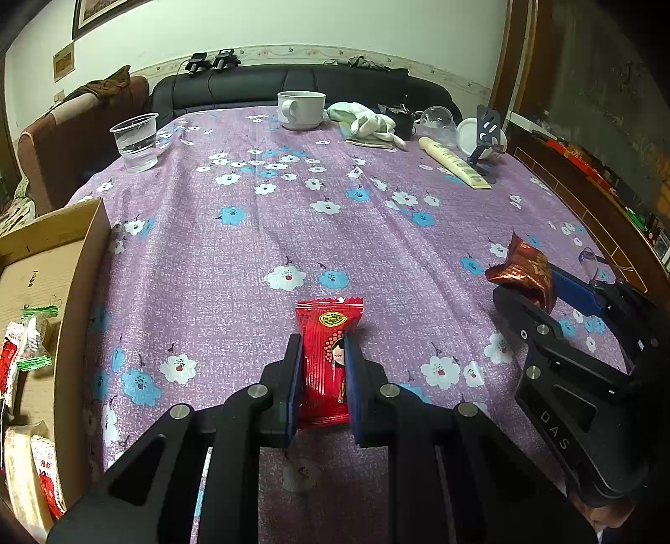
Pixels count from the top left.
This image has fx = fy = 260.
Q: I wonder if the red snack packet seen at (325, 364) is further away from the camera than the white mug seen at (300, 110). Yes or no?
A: No
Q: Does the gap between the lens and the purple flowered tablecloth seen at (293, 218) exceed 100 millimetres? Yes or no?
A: Yes
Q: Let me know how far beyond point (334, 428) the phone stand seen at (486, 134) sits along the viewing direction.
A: That's about 212 millimetres.
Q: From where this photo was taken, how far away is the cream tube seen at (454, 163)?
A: 333 millimetres or so.
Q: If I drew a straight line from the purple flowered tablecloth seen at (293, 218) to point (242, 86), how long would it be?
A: I'd say 1311 millimetres.
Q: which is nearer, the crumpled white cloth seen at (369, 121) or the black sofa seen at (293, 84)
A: The crumpled white cloth is closest.
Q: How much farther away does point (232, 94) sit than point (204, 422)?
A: It's 991 millimetres deeper.
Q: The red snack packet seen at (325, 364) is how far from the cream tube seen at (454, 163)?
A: I'd say 369 millimetres.
